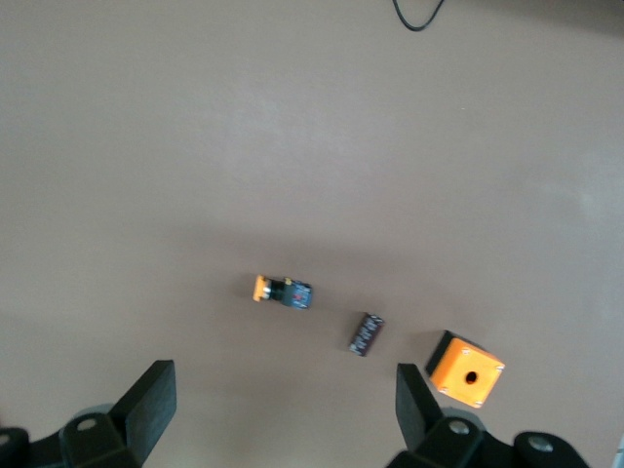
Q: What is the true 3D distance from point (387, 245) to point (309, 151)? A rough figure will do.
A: Roughly 18 cm
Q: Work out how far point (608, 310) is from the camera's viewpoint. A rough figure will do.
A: Roughly 61 cm
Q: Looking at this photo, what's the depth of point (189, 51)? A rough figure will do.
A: Roughly 51 cm
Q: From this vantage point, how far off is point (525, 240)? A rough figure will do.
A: Roughly 58 cm
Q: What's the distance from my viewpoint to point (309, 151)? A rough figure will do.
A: Roughly 54 cm
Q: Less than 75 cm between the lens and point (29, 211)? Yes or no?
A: Yes
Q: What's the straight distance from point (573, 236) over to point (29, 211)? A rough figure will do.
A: Roughly 81 cm
